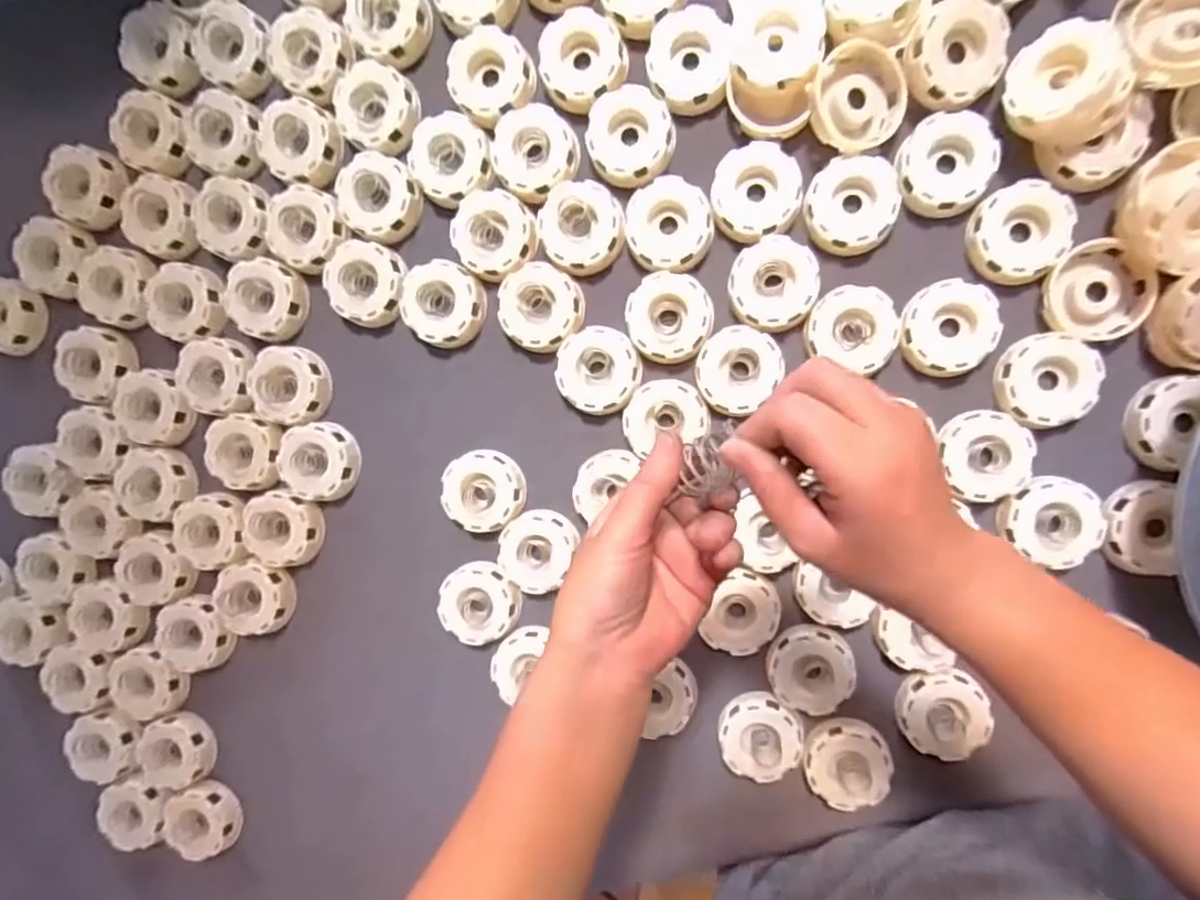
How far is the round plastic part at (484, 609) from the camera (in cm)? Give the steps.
Edges: (478, 560), (478, 647)
Physical span ≈ 7.2 cm
Apparent span = 647 − 560 = 87 px
Focal length ≈ 640 px
Depth = focal length × physical span / apparent span = 640 × 7.2 / 87 = 53.0 cm
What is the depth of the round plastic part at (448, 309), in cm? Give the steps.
Edges: (443, 259), (443, 349)
Physical span ≈ 7.3 cm
Apparent span = 349 − 259 = 90 px
Depth = focal length × physical span / apparent span = 640 × 7.3 / 90 = 51.9 cm
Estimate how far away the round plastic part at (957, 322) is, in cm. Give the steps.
Edges: (900, 326), (1003, 326)
Physical span ≈ 7.5 cm
Apparent span = 1003 − 900 = 103 px
Depth = focal length × physical span / apparent span = 640 × 7.5 / 103 = 46.6 cm
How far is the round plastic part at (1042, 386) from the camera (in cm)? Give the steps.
Edges: (993, 376), (1106, 376)
Physical span ≈ 8.2 cm
Apparent span = 1106 − 993 = 113 px
Depth = focal length × physical span / apparent span = 640 × 8.2 / 113 = 46.4 cm
